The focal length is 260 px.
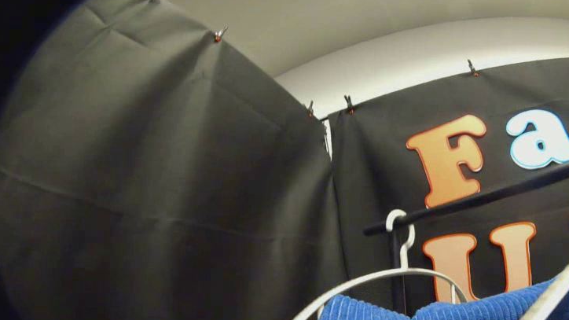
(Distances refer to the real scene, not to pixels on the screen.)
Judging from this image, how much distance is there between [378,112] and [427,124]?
219mm

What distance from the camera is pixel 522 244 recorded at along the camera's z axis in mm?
378

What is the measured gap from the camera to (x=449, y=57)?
1299 mm

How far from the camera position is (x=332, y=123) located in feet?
3.468

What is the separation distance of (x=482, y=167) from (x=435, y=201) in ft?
0.621

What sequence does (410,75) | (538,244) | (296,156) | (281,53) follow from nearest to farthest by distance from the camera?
(538,244)
(296,156)
(410,75)
(281,53)

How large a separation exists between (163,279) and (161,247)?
0.201ft

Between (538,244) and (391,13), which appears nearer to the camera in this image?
(538,244)

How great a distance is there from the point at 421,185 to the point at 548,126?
19.03 inches

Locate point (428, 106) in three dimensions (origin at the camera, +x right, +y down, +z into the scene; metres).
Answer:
(0.486, -0.236, 0.766)

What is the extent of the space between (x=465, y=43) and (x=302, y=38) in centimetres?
122.5

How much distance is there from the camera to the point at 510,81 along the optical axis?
1.903 ft

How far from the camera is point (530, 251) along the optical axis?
0.354 m

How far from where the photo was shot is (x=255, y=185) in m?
0.615

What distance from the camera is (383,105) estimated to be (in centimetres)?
91.2

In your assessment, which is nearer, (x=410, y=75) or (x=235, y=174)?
(x=235, y=174)

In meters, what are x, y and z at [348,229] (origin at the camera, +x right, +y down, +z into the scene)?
(0.208, 0.263, 0.783)

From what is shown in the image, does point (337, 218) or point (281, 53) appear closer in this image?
point (337, 218)

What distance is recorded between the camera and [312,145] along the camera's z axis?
36.37 inches

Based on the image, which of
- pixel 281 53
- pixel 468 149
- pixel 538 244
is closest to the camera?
pixel 538 244

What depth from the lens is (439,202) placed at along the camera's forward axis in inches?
23.53

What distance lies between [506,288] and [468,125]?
0.575 meters

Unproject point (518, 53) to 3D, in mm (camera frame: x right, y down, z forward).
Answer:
(1363, -921, 959)
